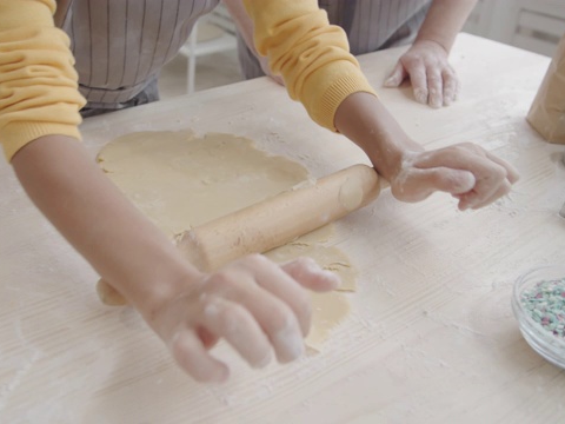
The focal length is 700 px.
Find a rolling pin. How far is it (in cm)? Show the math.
Location: (271, 222)
Edges: (99, 292), (379, 179)
Span in pixels = √((379 − 99)² + (292 − 179)²) = 302 px
Physical span ≈ 31.5 cm
Depth = focal length × physical span ÷ span in pixels = 700 × 31.5 ÷ 302 = 73.0 cm
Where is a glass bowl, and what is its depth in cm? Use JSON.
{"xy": [564, 315], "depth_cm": 64.5}
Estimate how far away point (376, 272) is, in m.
0.719
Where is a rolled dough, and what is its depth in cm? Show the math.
Location: (221, 190)
Edges: (123, 136), (353, 282)
Span in pixels = √((353 − 123)² + (282 − 136)²) = 272 px
Physical span ≈ 32.4 cm
Depth = focal length × physical span ÷ span in pixels = 700 × 32.4 ÷ 272 = 83.4 cm
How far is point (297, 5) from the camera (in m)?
0.874
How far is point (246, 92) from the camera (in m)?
1.047
